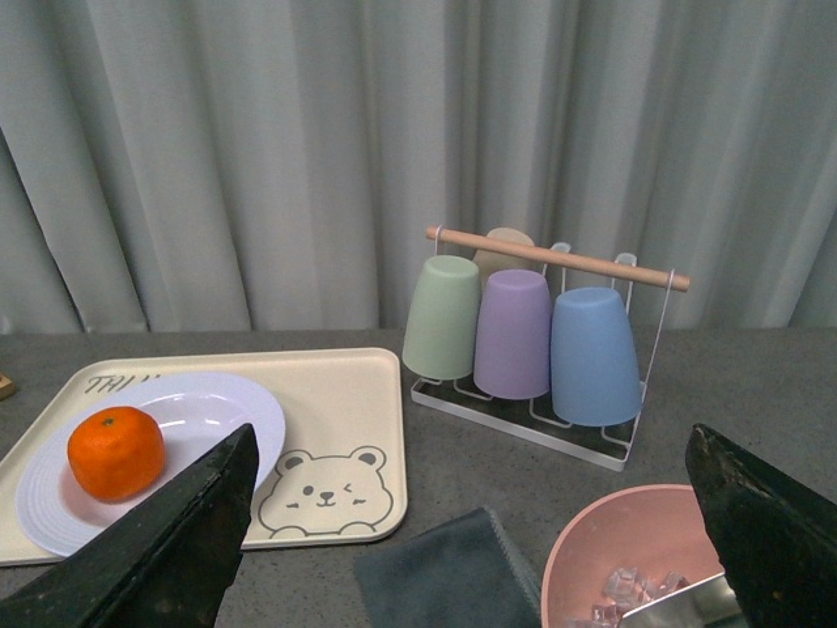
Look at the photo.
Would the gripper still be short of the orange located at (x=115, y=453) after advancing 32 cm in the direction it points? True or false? False
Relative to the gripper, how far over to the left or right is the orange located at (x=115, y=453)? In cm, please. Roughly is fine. Something like 26 cm to the left.
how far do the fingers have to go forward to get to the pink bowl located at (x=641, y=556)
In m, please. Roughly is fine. 0.15 m in the pointing direction.
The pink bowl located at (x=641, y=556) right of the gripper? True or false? True
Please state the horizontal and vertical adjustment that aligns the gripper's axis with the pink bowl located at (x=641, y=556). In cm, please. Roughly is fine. Move 15 cm to the right and 25 cm down.
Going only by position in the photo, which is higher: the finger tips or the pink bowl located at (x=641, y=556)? In the photo, the finger tips appear higher than the pink bowl located at (x=641, y=556).
